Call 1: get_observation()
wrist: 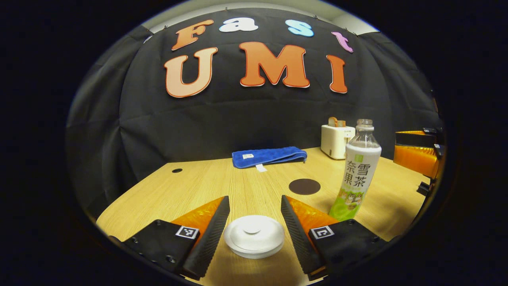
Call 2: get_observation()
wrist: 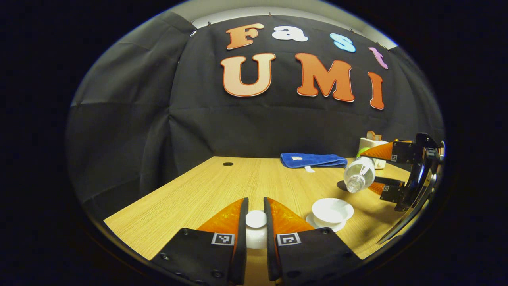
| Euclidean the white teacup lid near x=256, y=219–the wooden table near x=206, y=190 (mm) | 310 |
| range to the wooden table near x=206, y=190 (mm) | 357 |
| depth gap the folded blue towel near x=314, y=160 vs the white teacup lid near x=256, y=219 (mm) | 499 |
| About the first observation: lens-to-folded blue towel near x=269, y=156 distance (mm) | 587 |
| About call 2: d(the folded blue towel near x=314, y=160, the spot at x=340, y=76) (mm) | 572 |
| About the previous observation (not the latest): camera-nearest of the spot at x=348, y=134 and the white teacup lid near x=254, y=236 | white teacup lid near x=254, y=236 |
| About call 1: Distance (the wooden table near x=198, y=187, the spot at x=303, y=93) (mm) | 657 |
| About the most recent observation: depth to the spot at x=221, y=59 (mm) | 586 |
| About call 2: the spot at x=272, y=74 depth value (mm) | 592 |
